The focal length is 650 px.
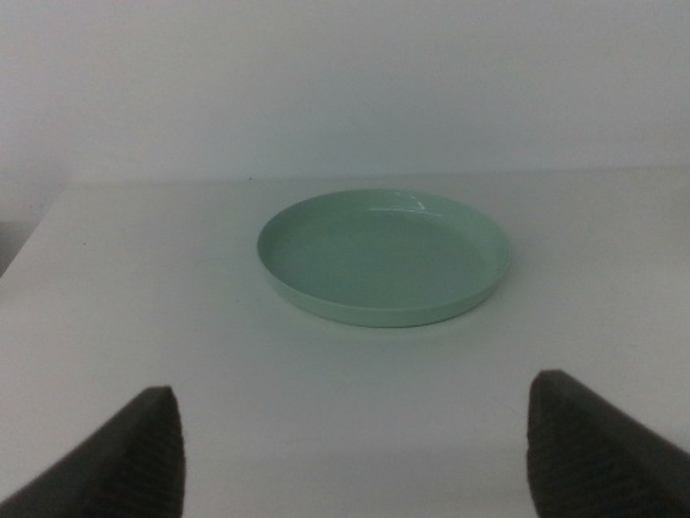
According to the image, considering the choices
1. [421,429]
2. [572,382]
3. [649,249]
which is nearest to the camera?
[572,382]

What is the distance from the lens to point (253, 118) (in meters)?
0.603

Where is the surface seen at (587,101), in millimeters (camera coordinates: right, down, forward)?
(226, -147, 611)

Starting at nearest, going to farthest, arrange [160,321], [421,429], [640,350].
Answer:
[421,429]
[640,350]
[160,321]

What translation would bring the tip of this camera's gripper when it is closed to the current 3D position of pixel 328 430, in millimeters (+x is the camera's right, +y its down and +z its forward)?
(-13, 58, 212)

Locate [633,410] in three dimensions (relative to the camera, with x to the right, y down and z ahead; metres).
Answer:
(0.151, 0.079, 0.341)

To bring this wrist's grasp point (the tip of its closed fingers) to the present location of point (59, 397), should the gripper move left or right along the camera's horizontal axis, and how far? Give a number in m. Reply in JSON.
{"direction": "left", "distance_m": 0.159}

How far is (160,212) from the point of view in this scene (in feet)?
1.877

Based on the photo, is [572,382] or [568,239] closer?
[572,382]

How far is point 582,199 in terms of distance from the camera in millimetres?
583

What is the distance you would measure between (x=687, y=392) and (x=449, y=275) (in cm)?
16.9

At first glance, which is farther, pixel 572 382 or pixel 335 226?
pixel 335 226

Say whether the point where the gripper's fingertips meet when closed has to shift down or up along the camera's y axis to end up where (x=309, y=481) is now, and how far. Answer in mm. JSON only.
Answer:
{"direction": "down", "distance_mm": 74}

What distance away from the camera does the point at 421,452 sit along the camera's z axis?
317mm

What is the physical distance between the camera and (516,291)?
447 mm

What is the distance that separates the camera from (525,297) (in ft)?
1.447

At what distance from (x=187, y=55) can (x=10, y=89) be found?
6.27 inches

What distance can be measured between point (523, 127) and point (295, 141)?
21.8 centimetres

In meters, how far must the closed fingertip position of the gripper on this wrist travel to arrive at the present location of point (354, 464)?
0.204

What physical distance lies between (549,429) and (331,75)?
521 mm

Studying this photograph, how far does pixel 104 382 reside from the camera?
0.367 meters

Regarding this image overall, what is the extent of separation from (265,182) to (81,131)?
0.565ft

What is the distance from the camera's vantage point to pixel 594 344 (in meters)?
0.392

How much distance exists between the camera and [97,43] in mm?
564

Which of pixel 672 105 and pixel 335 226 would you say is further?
pixel 672 105

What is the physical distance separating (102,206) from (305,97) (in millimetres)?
207

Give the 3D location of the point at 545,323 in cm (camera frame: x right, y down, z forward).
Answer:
(12.7, 4.1, 41.3)
